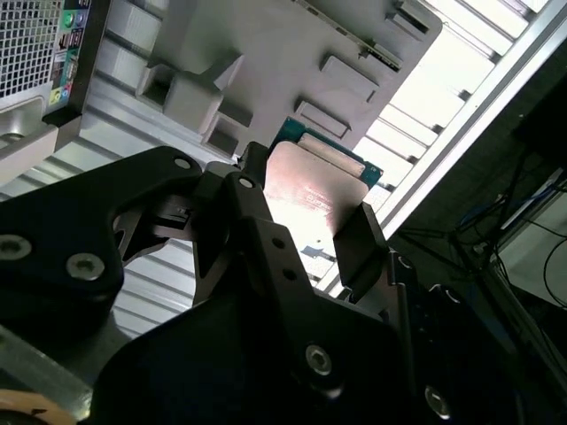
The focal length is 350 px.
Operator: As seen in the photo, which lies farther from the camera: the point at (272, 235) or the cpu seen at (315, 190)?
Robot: The farther one is the cpu seen at (315, 190).
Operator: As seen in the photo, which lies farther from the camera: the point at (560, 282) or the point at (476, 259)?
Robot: The farther one is the point at (560, 282).
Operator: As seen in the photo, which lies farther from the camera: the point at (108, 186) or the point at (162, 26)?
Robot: The farther one is the point at (162, 26).
